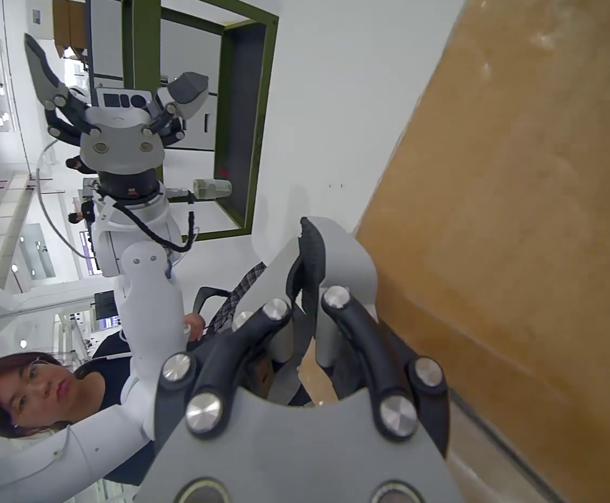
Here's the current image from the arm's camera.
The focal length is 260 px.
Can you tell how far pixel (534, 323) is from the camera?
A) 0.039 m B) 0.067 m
B)
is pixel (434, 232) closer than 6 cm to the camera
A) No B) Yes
A)
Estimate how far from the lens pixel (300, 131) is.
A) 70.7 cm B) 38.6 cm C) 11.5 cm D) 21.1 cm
B)
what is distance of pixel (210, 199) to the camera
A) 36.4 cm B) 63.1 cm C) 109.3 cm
C)
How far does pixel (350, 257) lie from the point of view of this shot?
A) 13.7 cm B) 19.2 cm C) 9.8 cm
C)
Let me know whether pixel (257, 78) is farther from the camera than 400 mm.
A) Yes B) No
A)
